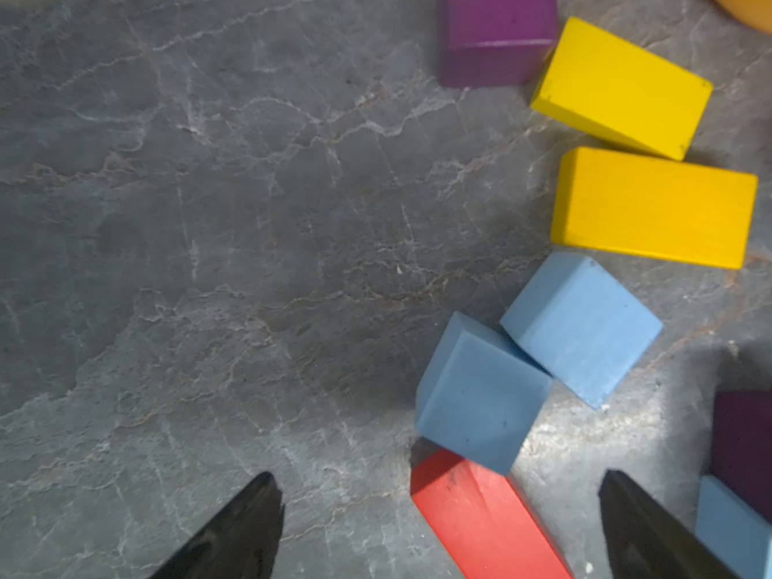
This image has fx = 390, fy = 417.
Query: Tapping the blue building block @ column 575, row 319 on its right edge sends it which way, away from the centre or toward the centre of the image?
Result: toward the centre
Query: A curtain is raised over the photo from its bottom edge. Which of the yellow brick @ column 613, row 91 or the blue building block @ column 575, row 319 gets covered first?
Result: the blue building block
